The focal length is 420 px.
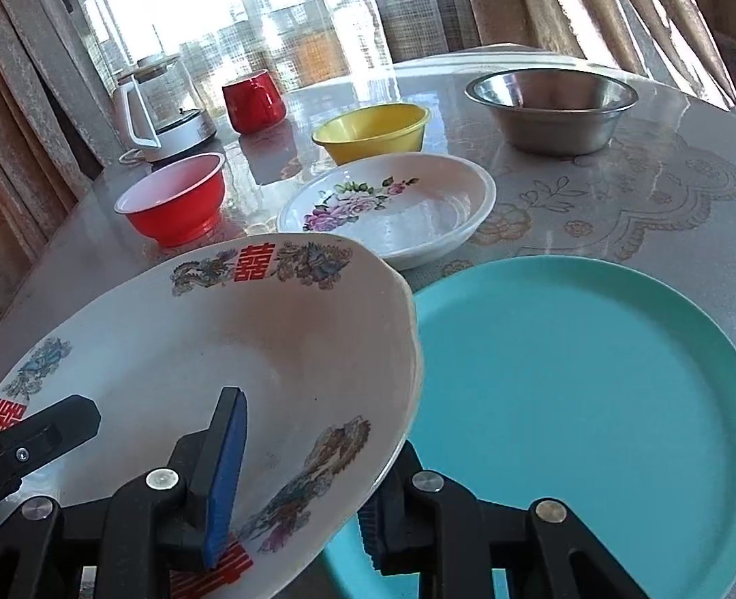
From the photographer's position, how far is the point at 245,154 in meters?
0.513

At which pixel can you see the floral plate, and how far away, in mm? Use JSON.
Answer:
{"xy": [392, 207], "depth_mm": 307}

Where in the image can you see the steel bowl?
[552, 108]

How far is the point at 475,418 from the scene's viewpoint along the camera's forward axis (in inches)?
6.55

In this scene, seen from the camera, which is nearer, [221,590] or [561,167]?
[221,590]

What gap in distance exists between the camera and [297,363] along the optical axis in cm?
15.0

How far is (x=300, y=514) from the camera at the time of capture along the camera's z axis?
0.277ft

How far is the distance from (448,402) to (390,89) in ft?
1.931

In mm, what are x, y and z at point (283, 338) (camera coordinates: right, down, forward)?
(-33, 15, 161)

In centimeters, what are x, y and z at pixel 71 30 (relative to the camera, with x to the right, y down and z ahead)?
(-70.9, -68.6, 68.6)

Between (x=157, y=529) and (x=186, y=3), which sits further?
(x=186, y=3)

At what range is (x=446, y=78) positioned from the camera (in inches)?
24.12

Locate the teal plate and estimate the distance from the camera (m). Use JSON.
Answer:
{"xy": [576, 391], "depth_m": 0.164}

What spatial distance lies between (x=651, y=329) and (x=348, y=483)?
0.176 metres

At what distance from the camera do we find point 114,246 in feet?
1.278

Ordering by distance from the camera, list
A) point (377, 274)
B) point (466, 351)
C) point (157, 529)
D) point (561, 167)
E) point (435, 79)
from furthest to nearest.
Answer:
point (435, 79), point (561, 167), point (466, 351), point (377, 274), point (157, 529)

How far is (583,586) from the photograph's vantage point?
56mm

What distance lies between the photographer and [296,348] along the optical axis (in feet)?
0.508

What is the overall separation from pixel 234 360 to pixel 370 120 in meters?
0.329

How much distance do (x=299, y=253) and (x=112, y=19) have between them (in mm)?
1176
